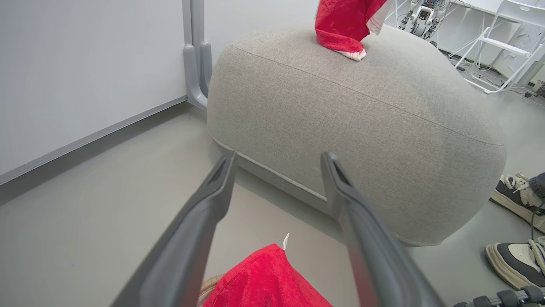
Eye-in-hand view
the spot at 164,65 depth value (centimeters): 57.0
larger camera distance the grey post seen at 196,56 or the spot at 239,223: grey post seen at 196,56
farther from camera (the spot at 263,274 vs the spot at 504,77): spot at 504,77
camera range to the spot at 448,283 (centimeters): 43.9
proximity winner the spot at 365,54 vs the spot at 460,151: spot at 460,151
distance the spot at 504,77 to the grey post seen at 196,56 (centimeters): 400.3
